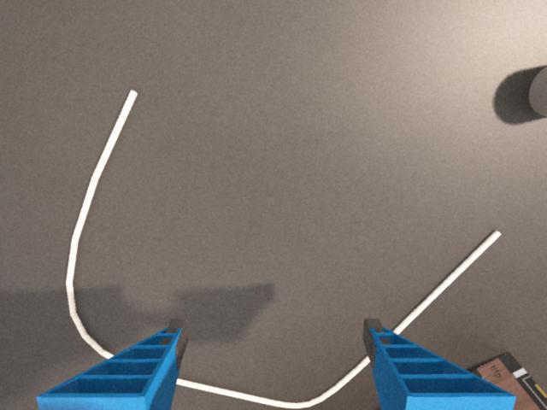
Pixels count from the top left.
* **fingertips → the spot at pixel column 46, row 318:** 0.148 m
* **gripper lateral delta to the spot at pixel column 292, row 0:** 0.008 m to the right
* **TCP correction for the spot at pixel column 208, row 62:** 0.032 m to the left, 0.113 m up
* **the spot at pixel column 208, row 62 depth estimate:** 0.189 m
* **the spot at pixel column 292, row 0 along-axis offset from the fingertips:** 0.053 m
